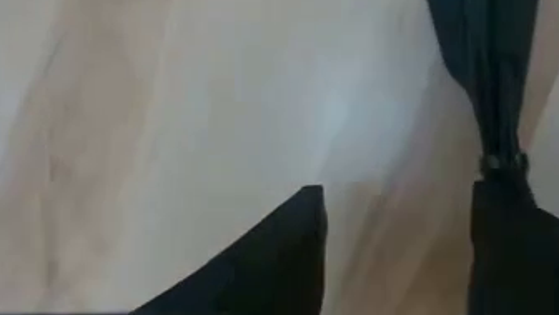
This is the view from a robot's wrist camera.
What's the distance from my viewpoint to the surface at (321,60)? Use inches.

4.9 inches

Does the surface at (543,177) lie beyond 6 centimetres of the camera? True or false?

True

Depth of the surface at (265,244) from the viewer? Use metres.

0.079 metres

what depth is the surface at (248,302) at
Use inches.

2.5 inches

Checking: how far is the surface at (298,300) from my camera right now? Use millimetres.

79 millimetres

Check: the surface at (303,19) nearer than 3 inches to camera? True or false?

False

